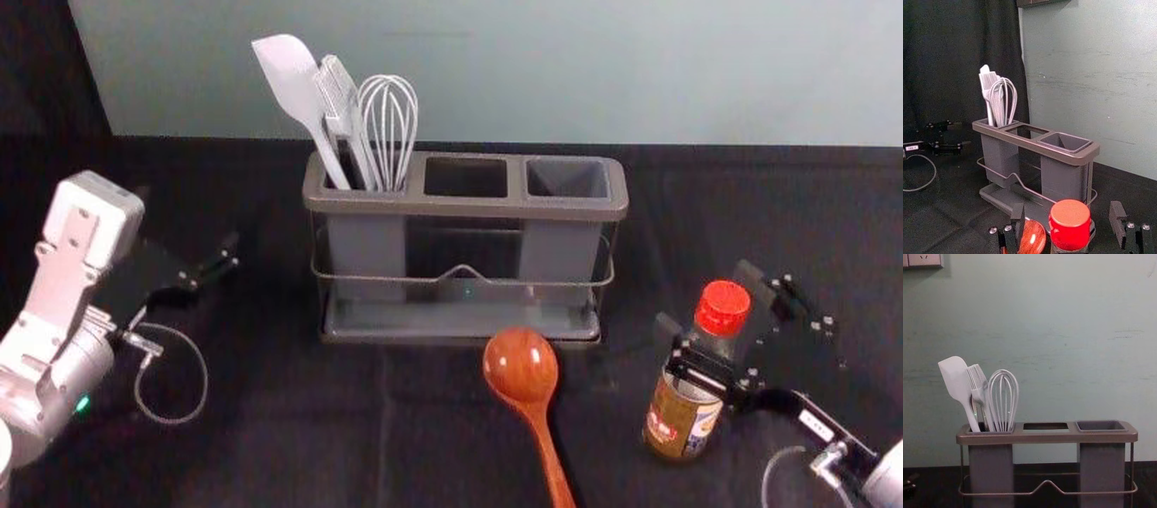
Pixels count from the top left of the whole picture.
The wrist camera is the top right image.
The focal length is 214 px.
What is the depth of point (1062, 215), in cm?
14.5
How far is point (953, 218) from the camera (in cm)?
38.5
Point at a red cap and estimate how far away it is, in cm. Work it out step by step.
Position in the image: (1069, 223)
Opposite edges: (1049, 225), (1090, 225)
Size in pixels = 1090 - 1049 = 41 px
Real size ≈ 2.8 cm
Depth = focal length * real size / size in pixels = 214 * 2.8 / 41 = 14.6 cm
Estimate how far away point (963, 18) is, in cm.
83.1
